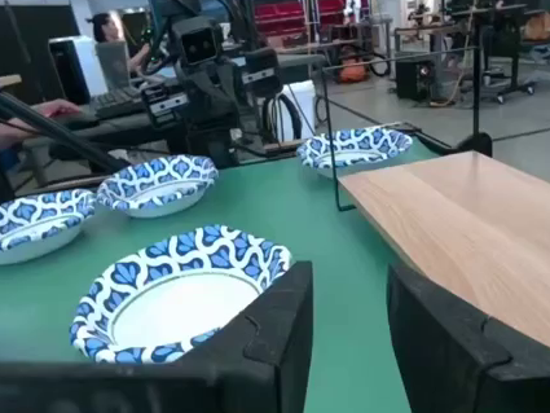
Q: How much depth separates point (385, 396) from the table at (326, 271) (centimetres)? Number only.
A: 14.3
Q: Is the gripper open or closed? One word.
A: Open
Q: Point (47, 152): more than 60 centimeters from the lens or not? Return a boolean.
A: True
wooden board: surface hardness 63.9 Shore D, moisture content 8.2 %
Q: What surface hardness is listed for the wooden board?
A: The wooden board's surface hardness is listed as 63.9 Shore D.
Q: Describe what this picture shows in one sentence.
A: A wrist-camera view of a gripper over a green tabletop with several blue-and-white patterned bowls, a light wooden board on the right, and another robot arm and a person at a computer in the background.
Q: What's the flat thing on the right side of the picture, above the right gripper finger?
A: It's a light wooden board or shelf.
